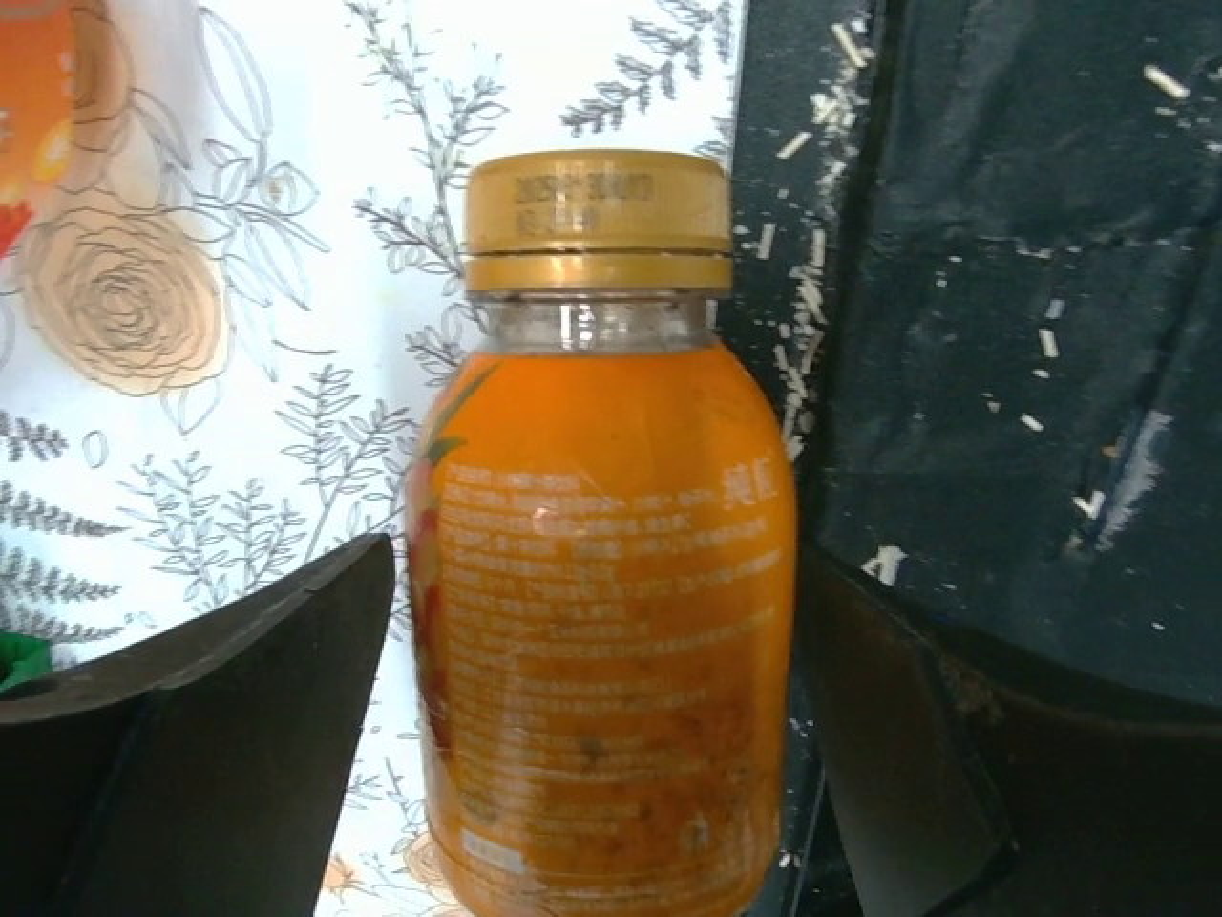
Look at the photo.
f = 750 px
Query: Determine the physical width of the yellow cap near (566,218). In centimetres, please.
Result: Around 1.7cm across.
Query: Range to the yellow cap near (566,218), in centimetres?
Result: Somewhere near 9.6cm.
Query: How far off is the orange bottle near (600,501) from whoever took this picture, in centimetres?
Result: The depth is 9.4cm.
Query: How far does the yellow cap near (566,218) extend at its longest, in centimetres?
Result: Estimated 3.6cm.
